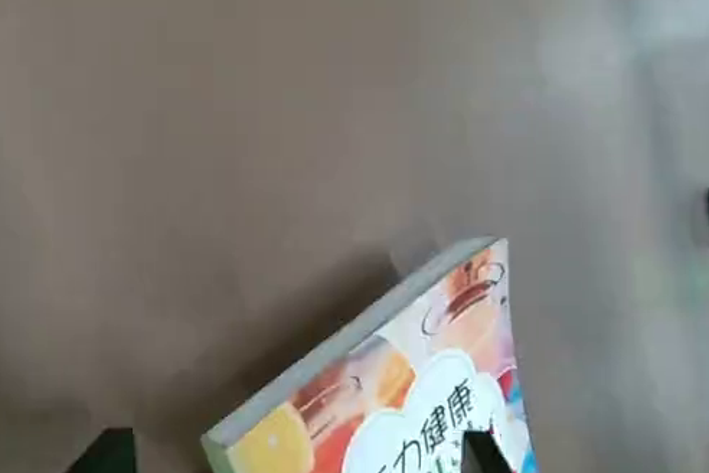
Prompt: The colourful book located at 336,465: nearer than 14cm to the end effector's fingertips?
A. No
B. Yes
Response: B.

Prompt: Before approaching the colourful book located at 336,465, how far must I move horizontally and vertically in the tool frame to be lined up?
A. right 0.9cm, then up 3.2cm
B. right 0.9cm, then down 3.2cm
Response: B.

